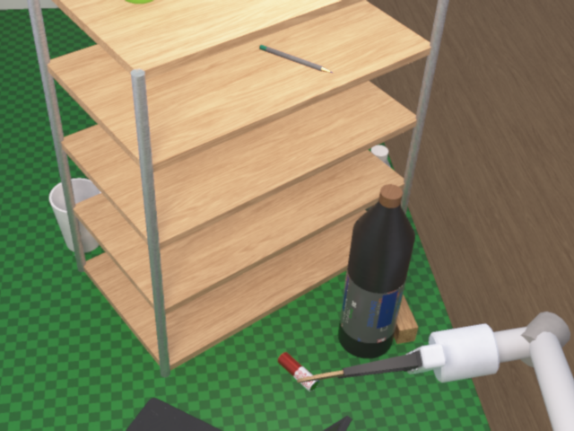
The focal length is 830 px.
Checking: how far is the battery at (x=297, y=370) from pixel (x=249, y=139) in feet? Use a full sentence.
Measured in 3D, the distance from the battery at (x=297, y=370) to pixel (x=249, y=139) is 1.1 feet.
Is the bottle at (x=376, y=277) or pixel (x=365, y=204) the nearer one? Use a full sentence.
In the depth comparison of the bottle at (x=376, y=277) and pixel (x=365, y=204), the closer one is the bottle at (x=376, y=277).
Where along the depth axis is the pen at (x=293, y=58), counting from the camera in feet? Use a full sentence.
The pen at (x=293, y=58) lies at roughly 3.7 feet from the camera.
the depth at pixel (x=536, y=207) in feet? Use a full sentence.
Relative to the camera, pixel (x=536, y=207) sits at a depth of 8.5 feet.
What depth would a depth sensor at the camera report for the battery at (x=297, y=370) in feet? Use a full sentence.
The image puts the battery at (x=297, y=370) at a depth of 4.1 feet.
